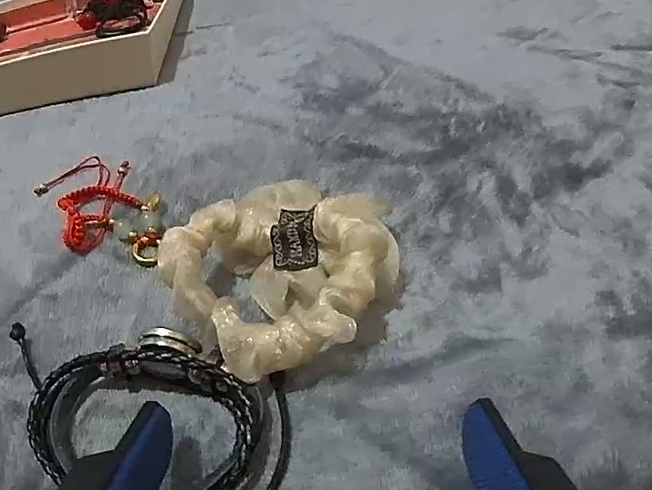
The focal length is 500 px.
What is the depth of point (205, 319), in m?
0.138
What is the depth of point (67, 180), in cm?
20.8
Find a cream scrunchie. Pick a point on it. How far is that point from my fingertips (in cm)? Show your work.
Where the fingertips would meet: pixel (316, 419), depth ≈ 12.9 cm
Cream scrunchie: pixel (314, 309), depth ≈ 13.3 cm
Ahead = object depth − fingertip depth = 13.3 − 12.9 = 0.4 cm
Right of the fingertips ≈ -0.1 cm
Down from the fingertips ≈ -2.9 cm
Distance = √(ahead² + right² + down²) = √(0.4² + (-0.1)² + (-2.9)²) = 2.9 cm
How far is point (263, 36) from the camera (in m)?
0.313
